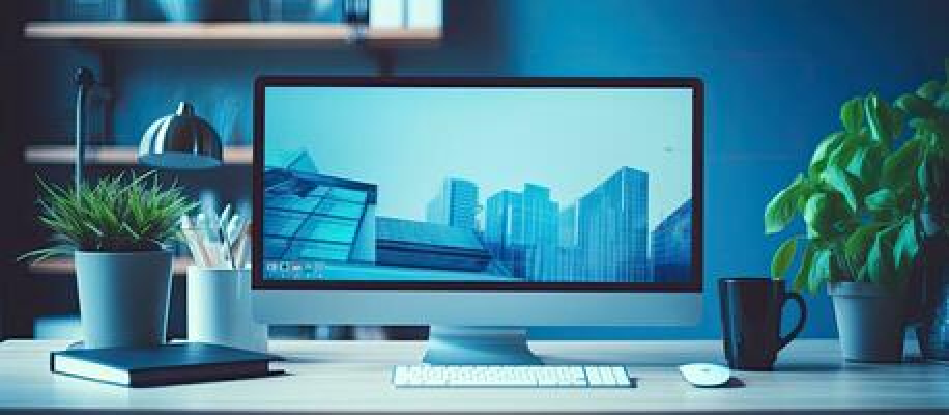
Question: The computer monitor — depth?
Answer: 6.9 ft

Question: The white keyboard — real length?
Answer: 0.9 ft

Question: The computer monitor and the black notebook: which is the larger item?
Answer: The computer monitor

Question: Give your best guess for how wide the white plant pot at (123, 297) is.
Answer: 0.4 ft

